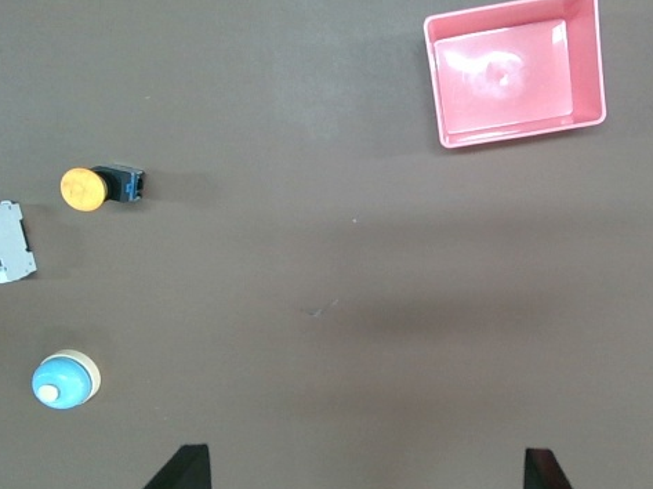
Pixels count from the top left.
| the yellow button - width | 1.6 inches |
| depth at the yellow button | 18.7 inches |
